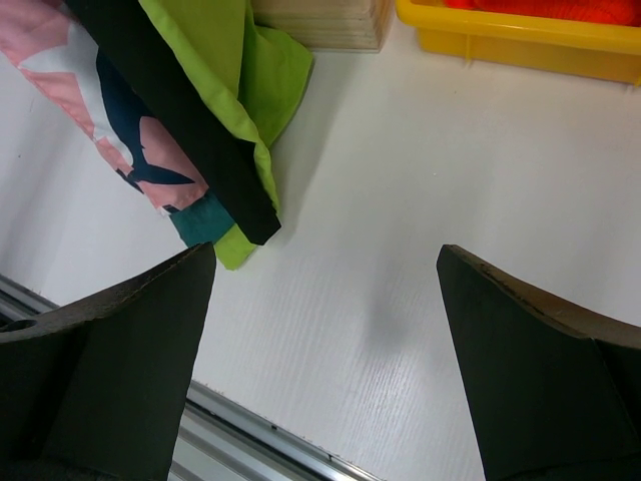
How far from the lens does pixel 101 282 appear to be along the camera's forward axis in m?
0.413

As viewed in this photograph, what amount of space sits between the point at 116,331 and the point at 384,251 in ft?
0.827

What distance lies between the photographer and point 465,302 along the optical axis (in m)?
0.127

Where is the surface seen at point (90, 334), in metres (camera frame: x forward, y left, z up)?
(0.075, 0.046, -0.021)

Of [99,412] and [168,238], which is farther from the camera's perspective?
[168,238]

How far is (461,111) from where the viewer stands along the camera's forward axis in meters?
0.322

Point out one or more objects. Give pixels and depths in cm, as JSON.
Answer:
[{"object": "yellow bin", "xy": [522, 44], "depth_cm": 28.3}]

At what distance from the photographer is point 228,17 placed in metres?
0.281

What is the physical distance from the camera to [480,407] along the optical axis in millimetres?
114

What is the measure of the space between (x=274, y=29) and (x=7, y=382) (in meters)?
0.366

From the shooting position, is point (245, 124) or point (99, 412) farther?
point (245, 124)

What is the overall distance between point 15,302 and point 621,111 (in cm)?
62.5

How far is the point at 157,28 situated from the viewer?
19.3 centimetres

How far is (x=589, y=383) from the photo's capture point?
0.066 metres

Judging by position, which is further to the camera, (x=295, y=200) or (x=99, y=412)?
(x=295, y=200)

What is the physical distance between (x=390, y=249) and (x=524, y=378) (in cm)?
23.0

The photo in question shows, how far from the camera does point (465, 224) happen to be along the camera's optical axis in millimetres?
301

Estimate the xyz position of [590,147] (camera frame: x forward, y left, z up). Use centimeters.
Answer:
(28.4, -19.5, 5.8)
